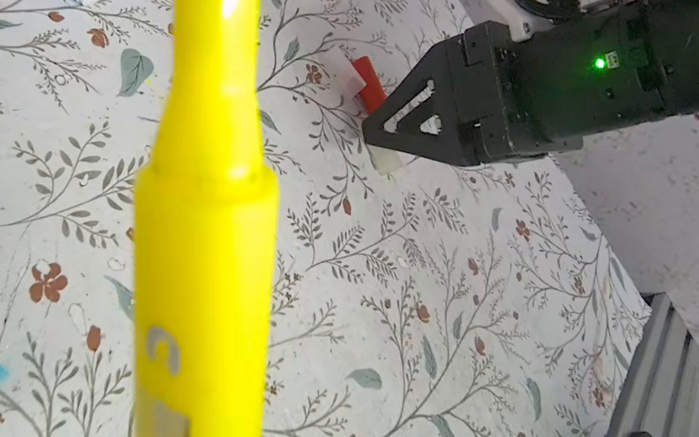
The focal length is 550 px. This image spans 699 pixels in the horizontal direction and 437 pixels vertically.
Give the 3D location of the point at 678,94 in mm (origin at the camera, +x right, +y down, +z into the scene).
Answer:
(139, -54, 292)

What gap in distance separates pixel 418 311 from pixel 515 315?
0.115 m

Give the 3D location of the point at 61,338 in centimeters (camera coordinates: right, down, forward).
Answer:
(-11.6, 4.6, 20.8)

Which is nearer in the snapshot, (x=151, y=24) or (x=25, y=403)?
(x=25, y=403)

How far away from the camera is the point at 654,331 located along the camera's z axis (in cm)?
63.8

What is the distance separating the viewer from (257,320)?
0.059m

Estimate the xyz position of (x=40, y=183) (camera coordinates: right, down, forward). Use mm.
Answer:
(-136, -13, 220)

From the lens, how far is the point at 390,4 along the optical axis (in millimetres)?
521

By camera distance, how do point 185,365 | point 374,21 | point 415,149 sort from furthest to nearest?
point 374,21 > point 415,149 > point 185,365

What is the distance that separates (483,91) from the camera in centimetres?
31.7

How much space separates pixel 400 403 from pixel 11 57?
0.902 ft

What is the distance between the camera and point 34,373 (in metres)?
0.197

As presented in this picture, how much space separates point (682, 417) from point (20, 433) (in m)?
0.578

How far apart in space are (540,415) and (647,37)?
257mm

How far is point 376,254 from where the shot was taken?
0.378 metres

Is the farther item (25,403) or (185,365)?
(25,403)

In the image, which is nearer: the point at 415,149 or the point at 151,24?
the point at 151,24

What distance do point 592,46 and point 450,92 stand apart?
2.64 inches

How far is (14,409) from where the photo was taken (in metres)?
0.188

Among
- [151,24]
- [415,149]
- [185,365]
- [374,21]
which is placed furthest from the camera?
[374,21]

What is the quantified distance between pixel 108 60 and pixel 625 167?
0.567 metres

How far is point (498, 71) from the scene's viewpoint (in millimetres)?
313

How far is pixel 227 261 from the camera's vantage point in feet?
0.177
